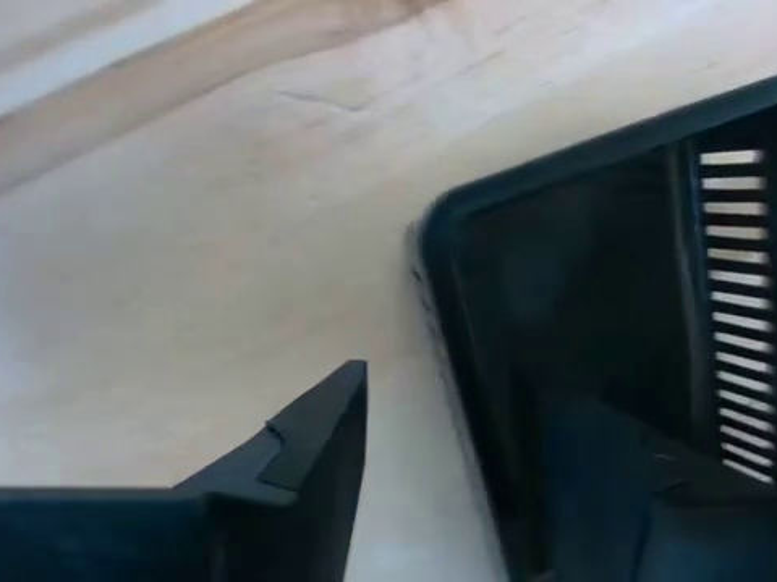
From the fingertips, how would one move along the gripper's axes to arrive at the black basket @ (667, 274), in millimeters?
=> 71 millimetres right, 8 millimetres up, 54 millimetres forward
